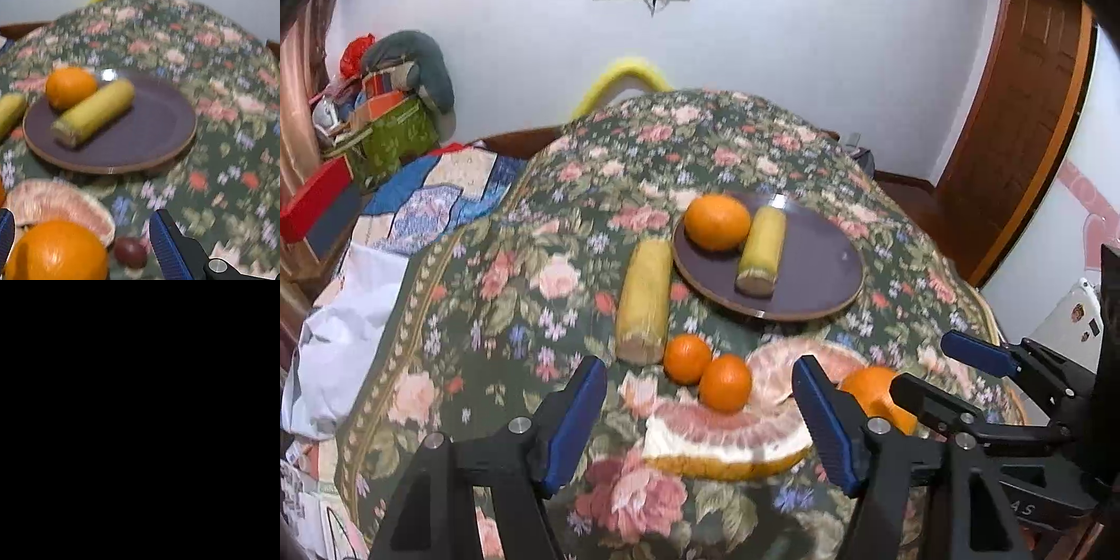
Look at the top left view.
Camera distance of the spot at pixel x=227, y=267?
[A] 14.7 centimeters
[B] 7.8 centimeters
B
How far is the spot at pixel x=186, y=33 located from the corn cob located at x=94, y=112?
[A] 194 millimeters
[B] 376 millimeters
B
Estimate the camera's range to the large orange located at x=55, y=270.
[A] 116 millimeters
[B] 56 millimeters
A
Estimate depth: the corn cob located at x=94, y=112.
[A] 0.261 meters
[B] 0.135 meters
A
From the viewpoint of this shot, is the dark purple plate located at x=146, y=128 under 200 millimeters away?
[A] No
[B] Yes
A
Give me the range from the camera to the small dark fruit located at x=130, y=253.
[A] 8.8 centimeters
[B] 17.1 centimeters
B
